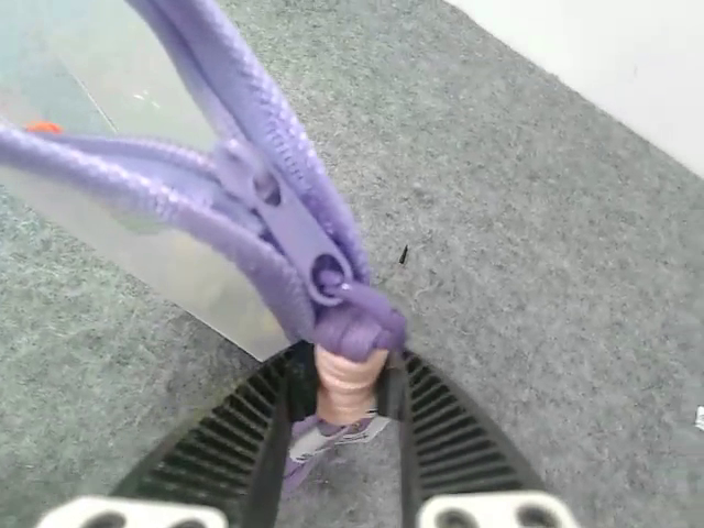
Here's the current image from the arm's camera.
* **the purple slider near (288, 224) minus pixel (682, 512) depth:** -152 mm
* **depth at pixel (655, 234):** 349 mm
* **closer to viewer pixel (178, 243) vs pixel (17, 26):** pixel (178, 243)
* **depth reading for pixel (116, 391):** 244 mm
